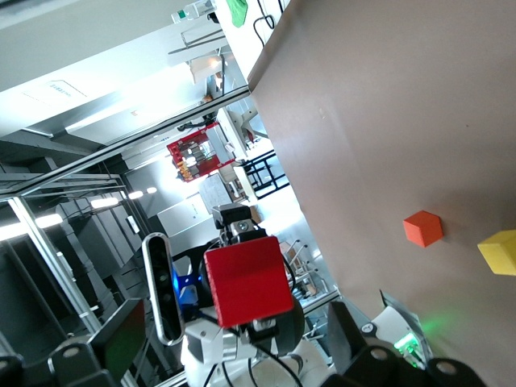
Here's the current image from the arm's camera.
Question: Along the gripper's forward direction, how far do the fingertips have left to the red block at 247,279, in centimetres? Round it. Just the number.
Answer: 5

